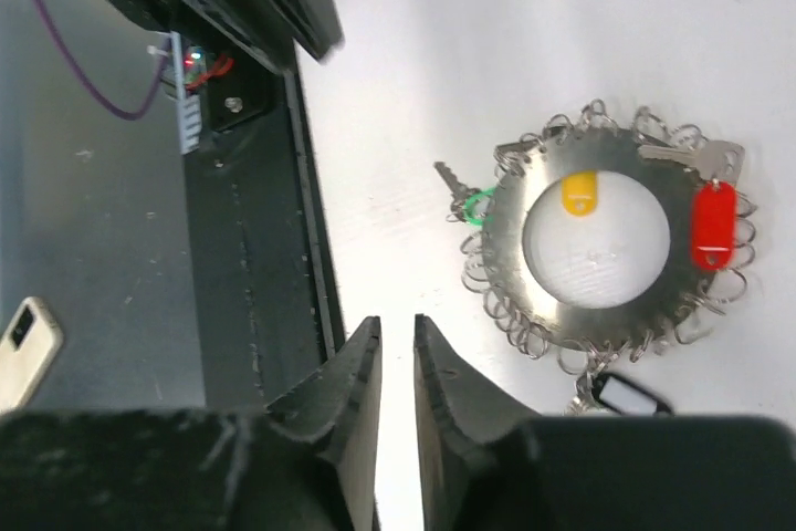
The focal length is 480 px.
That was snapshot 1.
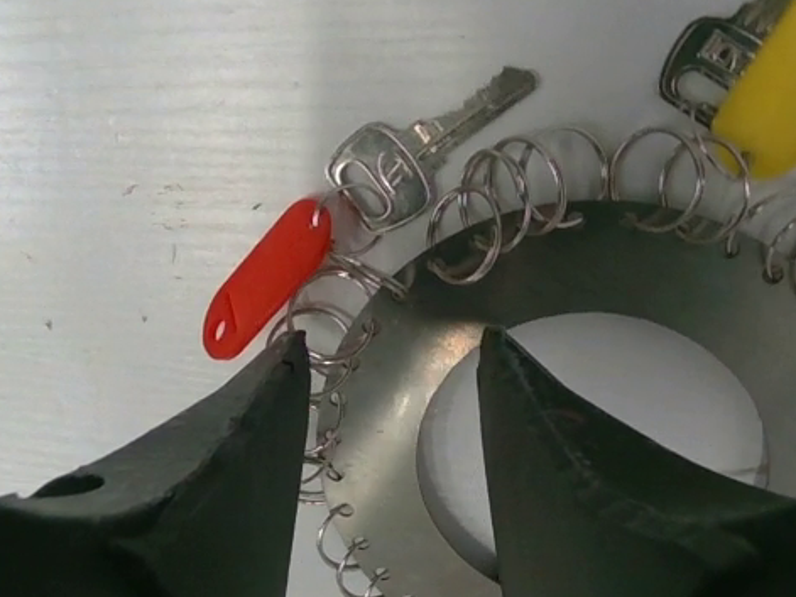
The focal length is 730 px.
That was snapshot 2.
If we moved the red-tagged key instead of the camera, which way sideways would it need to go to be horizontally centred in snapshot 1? left
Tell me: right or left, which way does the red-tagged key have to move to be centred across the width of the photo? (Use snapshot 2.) right
